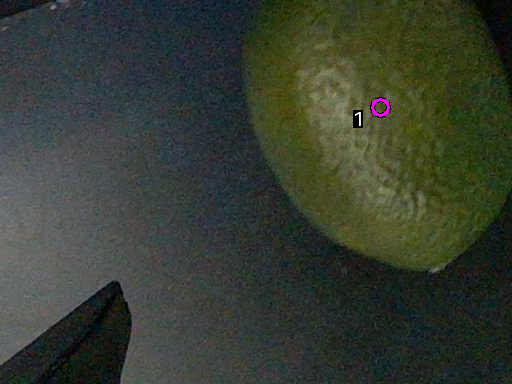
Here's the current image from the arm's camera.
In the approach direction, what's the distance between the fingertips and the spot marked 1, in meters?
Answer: Still 0.030 m.
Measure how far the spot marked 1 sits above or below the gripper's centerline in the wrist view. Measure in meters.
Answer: Just 0.025 m up.
